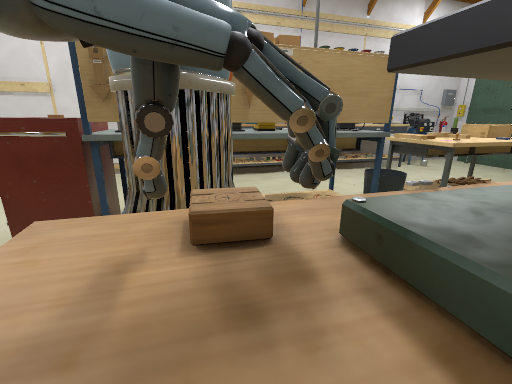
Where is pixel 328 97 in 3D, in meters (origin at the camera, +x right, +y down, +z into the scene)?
(0.043, -0.056, 0.153)

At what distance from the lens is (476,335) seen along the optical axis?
0.413 feet

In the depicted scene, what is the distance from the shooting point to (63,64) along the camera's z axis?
12.915ft

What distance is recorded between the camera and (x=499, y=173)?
4.889 m

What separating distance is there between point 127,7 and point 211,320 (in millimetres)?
145

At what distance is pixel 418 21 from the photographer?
5389 mm

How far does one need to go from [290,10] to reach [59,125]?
4.606m

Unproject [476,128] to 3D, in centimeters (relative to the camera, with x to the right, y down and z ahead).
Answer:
(261.2, -75.2, 303.3)

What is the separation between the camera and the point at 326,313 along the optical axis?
0.457 feet

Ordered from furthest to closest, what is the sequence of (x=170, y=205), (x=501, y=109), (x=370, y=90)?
1. (x=501, y=109)
2. (x=370, y=90)
3. (x=170, y=205)

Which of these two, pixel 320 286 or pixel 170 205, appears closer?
pixel 320 286

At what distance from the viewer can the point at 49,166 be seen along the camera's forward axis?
4.983 feet

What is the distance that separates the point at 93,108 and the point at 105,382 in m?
1.698

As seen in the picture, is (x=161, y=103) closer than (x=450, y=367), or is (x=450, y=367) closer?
(x=450, y=367)

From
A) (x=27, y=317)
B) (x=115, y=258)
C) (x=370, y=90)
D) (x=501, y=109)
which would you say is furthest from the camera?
(x=501, y=109)

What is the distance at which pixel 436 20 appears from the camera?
5.96 inches

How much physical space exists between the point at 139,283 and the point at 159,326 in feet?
0.141

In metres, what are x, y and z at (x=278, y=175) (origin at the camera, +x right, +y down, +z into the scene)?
(0.399, -0.293, 4.546)

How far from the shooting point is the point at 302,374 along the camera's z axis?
0.348ft

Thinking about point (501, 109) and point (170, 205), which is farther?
point (501, 109)

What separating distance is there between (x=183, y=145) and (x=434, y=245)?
1.521ft

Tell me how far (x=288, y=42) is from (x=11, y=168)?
6.142 feet

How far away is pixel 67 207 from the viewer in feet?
5.265
